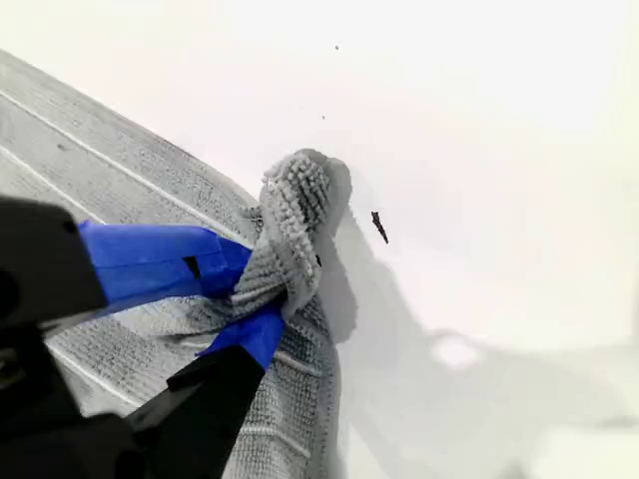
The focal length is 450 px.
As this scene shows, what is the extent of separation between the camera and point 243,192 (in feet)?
0.460

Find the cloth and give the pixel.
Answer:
(100, 150)

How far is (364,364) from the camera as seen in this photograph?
137mm

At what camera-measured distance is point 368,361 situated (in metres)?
0.136

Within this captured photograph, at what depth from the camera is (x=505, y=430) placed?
124mm

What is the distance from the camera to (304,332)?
133mm

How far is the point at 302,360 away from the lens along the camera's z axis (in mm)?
134

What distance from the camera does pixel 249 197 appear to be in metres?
0.139
